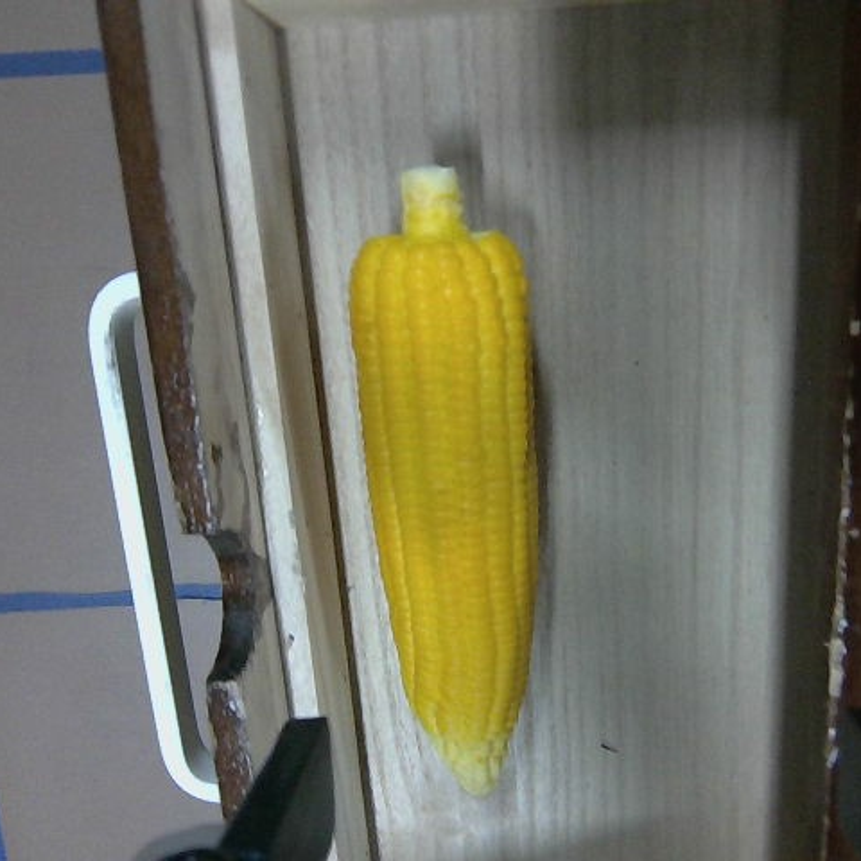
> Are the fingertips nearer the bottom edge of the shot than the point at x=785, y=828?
no
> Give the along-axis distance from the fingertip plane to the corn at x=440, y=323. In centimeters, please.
approx. 5.8 centimeters
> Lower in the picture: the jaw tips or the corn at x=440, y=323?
the jaw tips
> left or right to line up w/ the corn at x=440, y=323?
left
